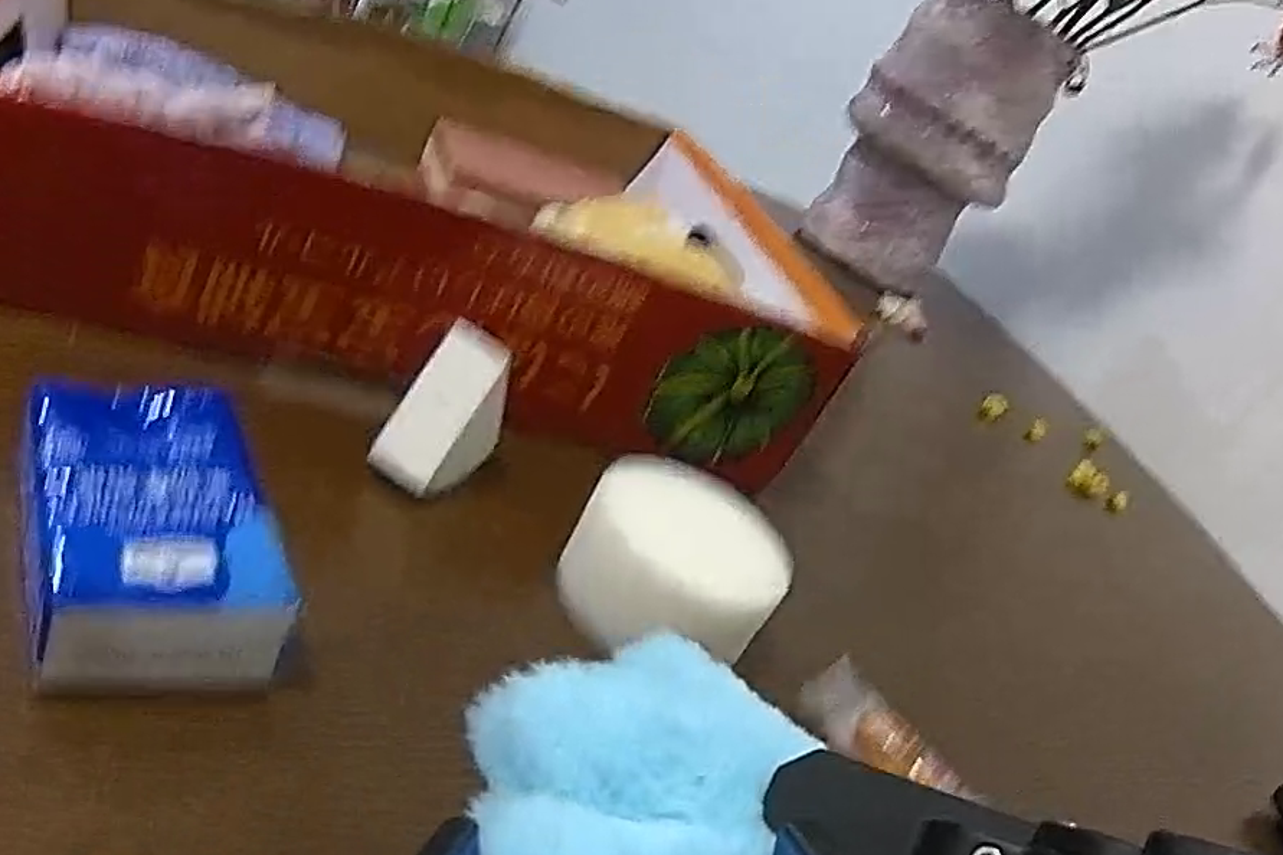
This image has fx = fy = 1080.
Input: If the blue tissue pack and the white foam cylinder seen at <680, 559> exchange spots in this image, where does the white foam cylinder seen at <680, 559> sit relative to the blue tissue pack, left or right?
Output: Left.
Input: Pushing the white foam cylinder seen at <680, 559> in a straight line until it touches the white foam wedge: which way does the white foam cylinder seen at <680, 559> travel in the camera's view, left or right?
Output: Left.
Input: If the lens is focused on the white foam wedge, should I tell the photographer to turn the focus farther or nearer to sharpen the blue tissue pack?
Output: Nearer.
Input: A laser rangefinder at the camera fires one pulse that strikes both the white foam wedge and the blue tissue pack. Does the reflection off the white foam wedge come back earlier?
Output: No.
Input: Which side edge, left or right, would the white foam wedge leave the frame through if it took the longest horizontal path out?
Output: Right.
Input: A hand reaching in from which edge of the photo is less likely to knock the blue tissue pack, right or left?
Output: Right.
